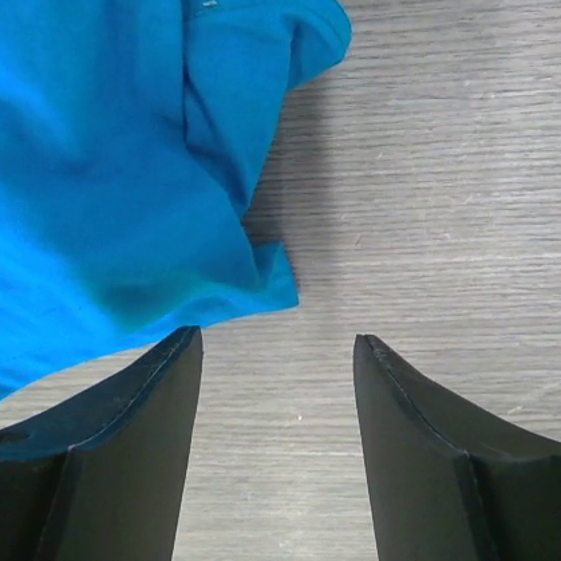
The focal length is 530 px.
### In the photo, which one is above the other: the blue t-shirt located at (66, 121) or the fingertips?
the blue t-shirt located at (66, 121)

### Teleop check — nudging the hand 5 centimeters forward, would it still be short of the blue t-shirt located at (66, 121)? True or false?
false

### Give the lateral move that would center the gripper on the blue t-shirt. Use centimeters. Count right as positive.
-4.9

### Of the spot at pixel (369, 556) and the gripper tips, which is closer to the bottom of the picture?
the spot at pixel (369, 556)

